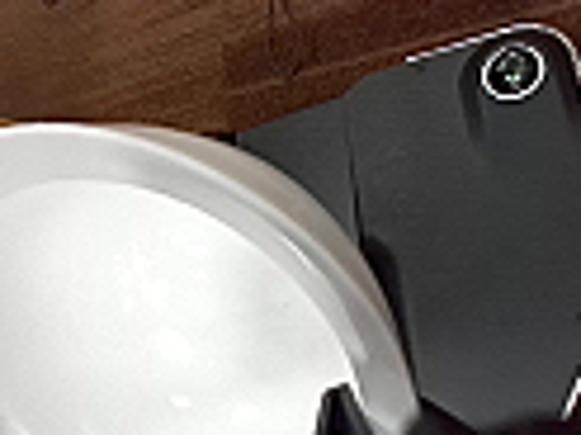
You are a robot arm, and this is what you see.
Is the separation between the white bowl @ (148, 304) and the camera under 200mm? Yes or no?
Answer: Yes.
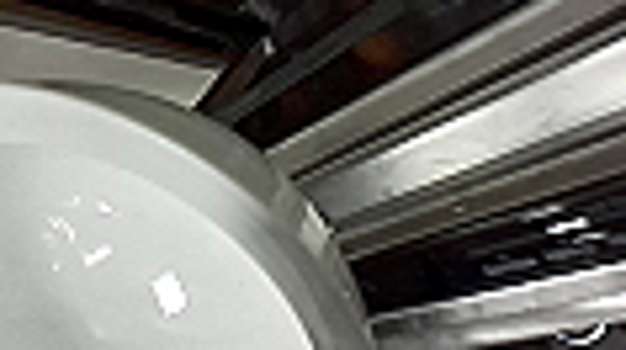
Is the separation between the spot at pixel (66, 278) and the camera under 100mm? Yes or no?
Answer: No.
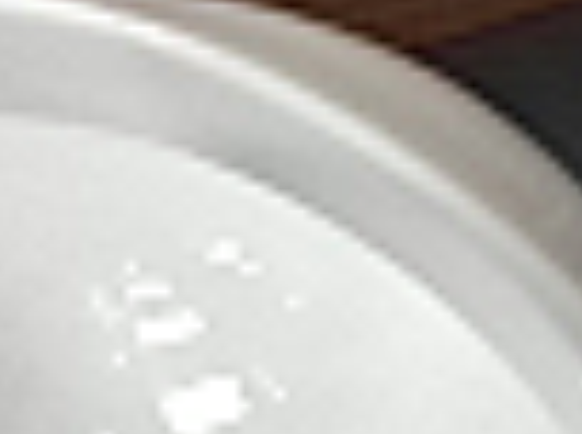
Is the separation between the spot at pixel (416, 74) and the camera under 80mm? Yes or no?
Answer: No.
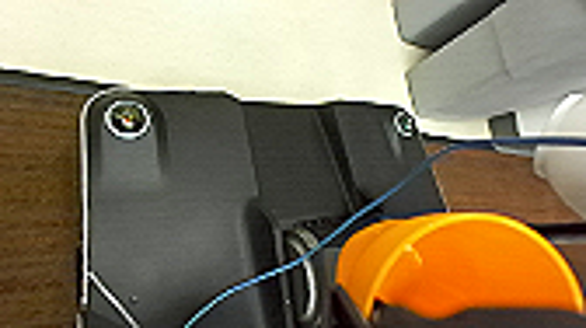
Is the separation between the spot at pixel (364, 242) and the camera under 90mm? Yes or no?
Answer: No.
